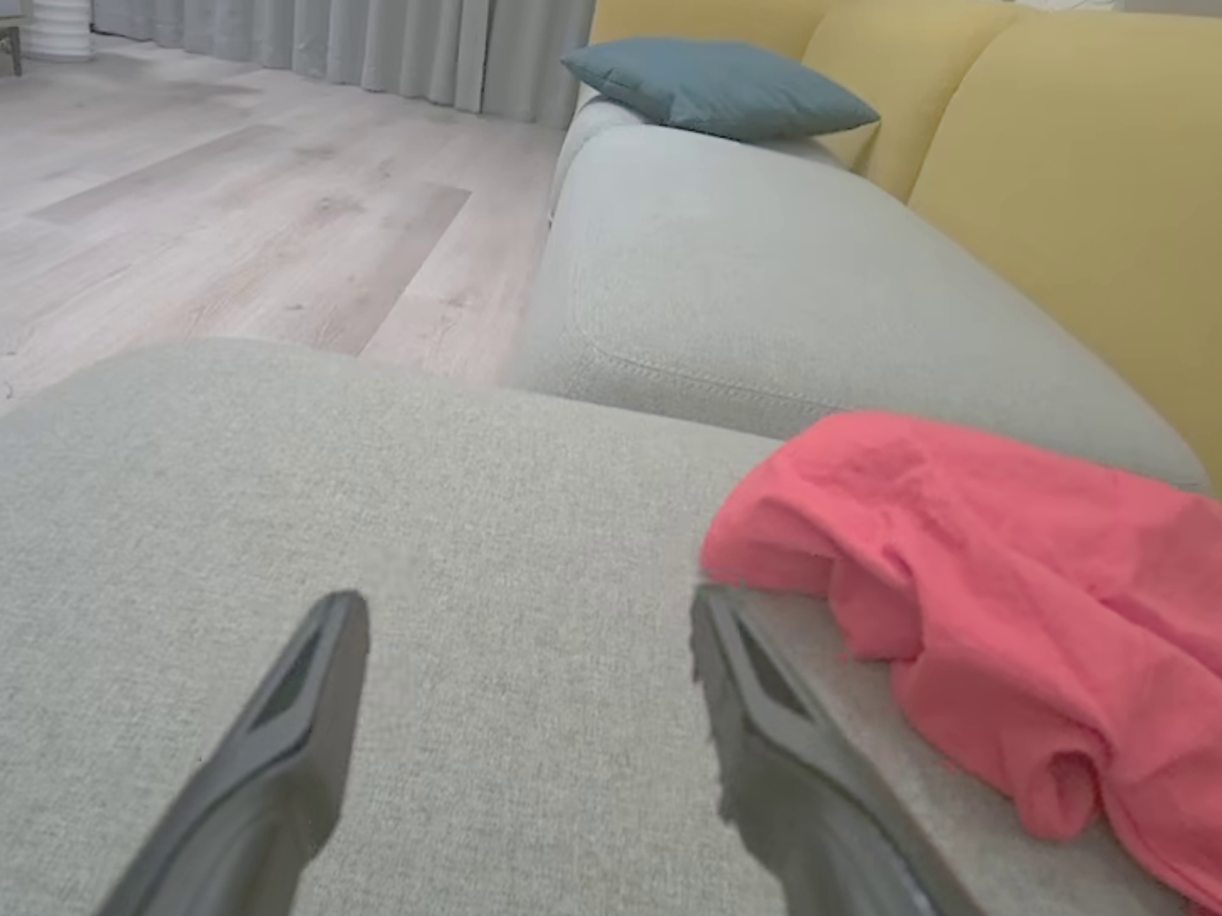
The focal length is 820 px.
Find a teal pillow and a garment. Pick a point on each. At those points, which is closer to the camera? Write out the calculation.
Teal pillow: at (715, 88), depth ≈ 150.8 cm
Garment: at (1155, 671), depth ≈ 21.5 cm
Compare the depths: 21.5 < 150.8
Answer: garment
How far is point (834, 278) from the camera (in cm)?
75.3
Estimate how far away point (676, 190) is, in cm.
97.5
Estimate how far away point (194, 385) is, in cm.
39.2
